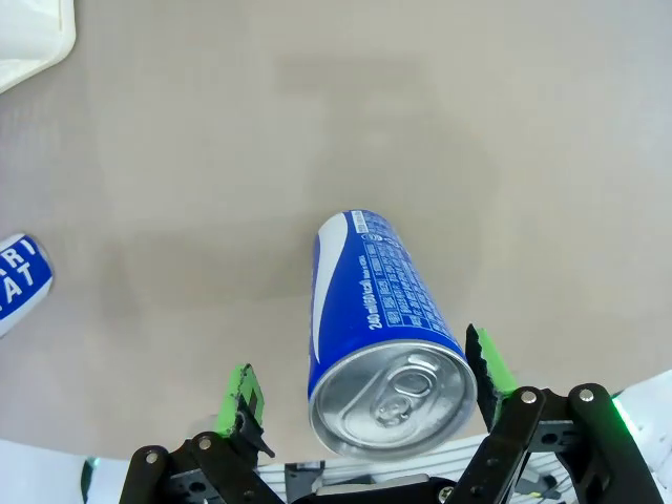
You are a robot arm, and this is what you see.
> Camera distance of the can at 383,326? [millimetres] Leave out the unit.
103
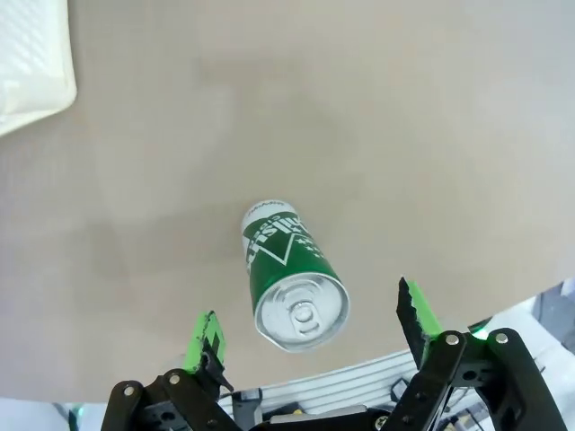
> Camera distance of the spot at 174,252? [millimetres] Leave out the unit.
279
